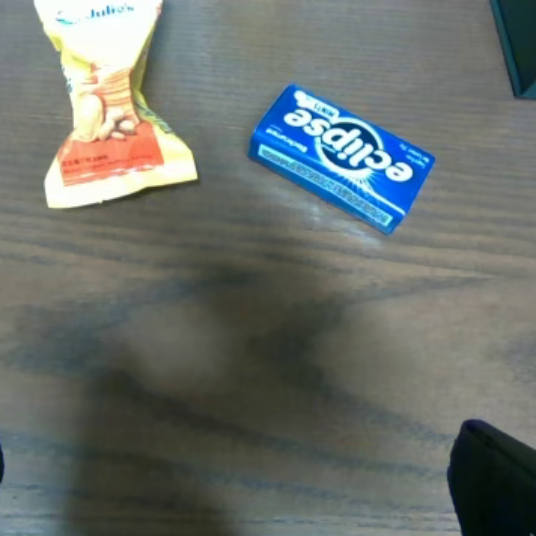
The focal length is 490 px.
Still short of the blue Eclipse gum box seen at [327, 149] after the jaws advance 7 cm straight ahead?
yes
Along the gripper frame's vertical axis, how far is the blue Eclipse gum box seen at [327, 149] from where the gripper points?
up: 0.026 m
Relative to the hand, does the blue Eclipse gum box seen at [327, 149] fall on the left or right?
right
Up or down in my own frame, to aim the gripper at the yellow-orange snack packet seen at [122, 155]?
up
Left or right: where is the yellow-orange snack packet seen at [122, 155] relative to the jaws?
left
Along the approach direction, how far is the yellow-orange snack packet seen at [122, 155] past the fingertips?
about 0.140 m
